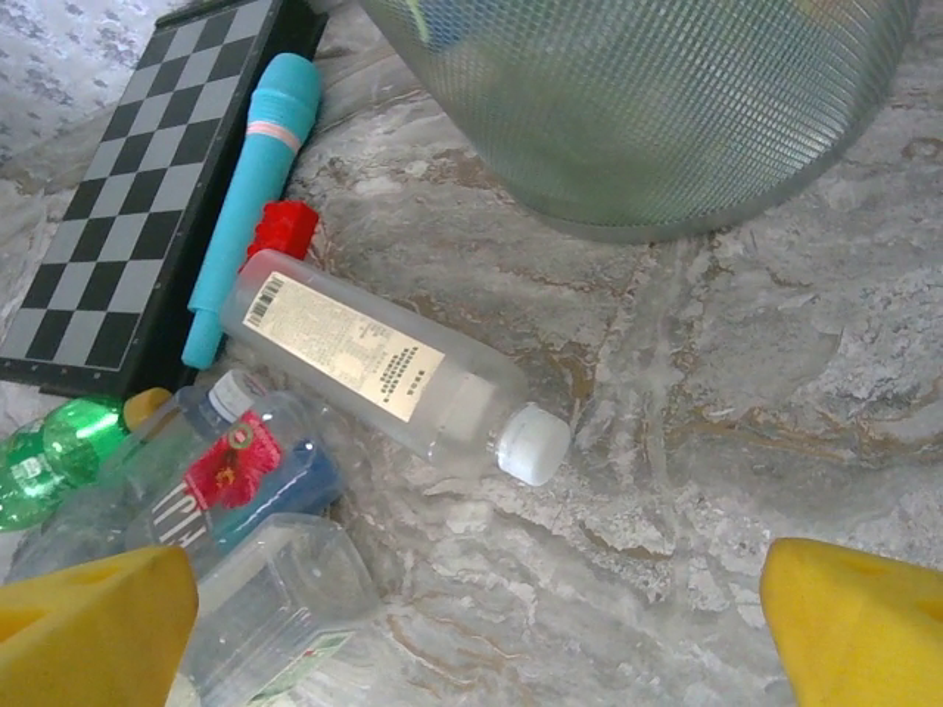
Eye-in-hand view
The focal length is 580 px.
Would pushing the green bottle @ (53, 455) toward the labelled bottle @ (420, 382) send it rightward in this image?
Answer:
yes
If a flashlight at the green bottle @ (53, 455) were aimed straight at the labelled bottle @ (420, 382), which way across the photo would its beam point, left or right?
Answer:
right
